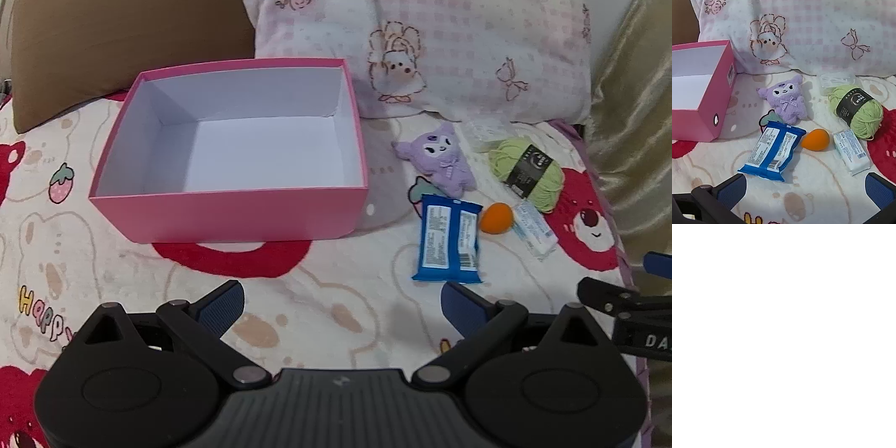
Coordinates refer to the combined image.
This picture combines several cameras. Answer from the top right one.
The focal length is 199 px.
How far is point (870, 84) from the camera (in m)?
0.47
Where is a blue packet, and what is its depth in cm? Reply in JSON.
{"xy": [772, 151], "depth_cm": 35.8}
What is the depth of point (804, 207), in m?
0.31
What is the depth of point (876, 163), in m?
0.36
